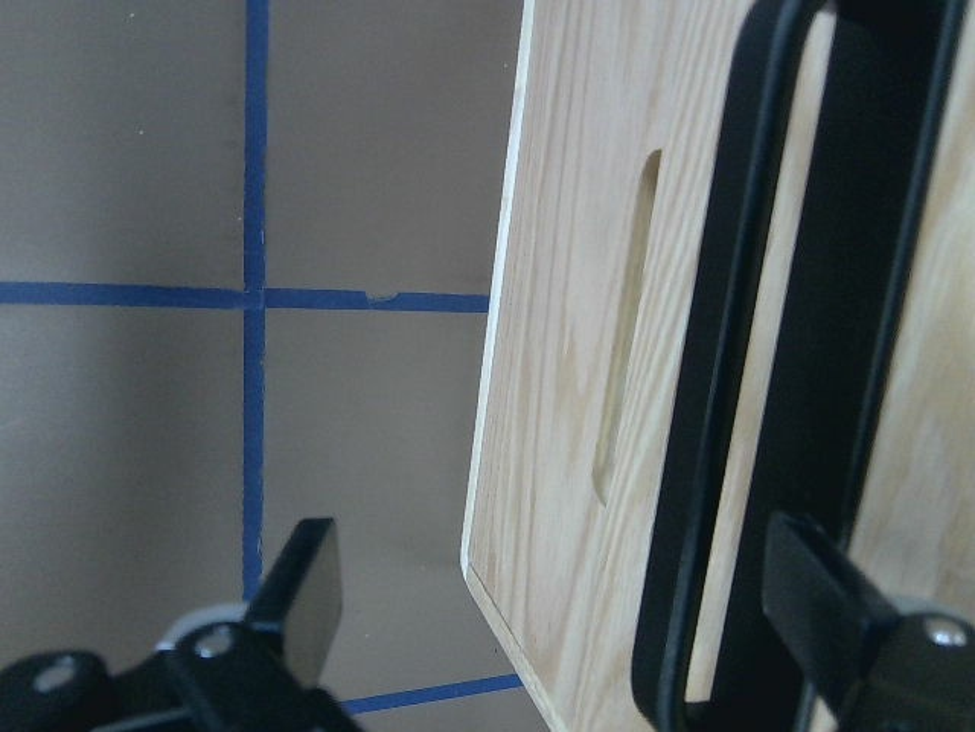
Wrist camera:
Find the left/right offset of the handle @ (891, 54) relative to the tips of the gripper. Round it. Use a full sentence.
To line the gripper up with the handle @ (891, 54), it needs to move 6 centimeters to the right.
